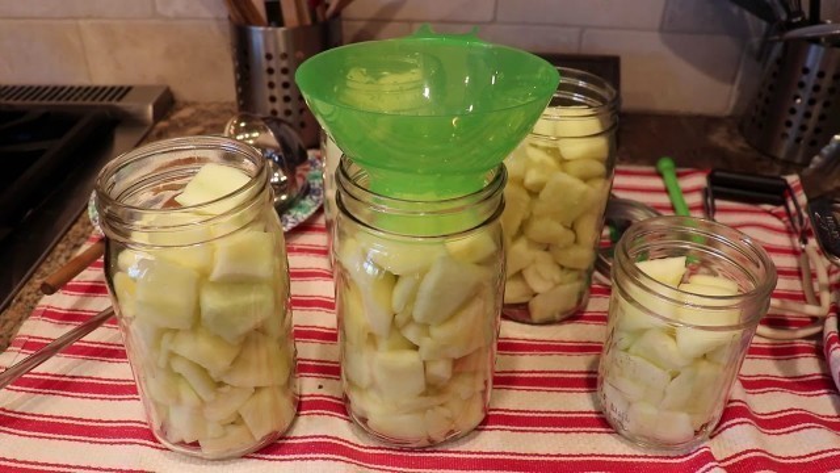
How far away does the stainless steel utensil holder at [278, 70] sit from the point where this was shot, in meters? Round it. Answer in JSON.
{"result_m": 0.85}
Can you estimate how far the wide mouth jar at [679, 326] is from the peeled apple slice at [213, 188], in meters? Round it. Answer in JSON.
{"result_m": 0.27}
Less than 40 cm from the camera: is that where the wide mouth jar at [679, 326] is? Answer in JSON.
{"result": false}
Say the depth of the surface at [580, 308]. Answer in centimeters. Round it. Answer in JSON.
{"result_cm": 68}
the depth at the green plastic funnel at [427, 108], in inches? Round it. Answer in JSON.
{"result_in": 22}
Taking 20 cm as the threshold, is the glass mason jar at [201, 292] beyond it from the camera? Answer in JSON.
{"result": true}
